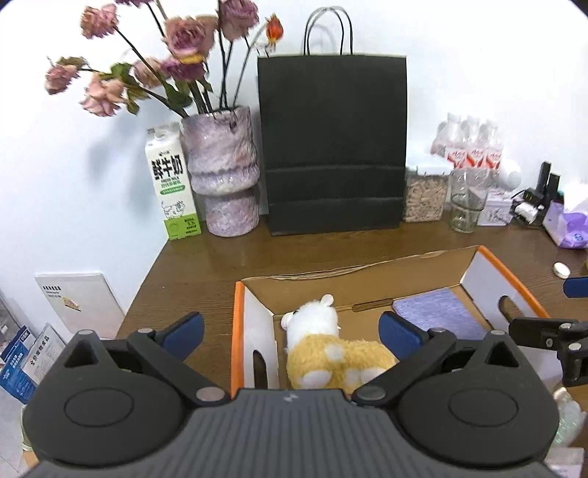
The segment joining the milk carton at pixel (x=173, y=184) and the open cardboard box at pixel (x=368, y=274) has a length of 39.0 cm.
The distance between the camera and the black paper bag at pixel (x=333, y=147) comes out to 44.7 cm.
The 3D distance between the spot at (x=519, y=307) and the purple woven pouch at pixel (x=441, y=316) comes to 10.7 cm.
In the comparison between the purple woven pouch at pixel (x=441, y=316) and the milk carton at pixel (x=173, y=184), the closer to the camera is the purple woven pouch.
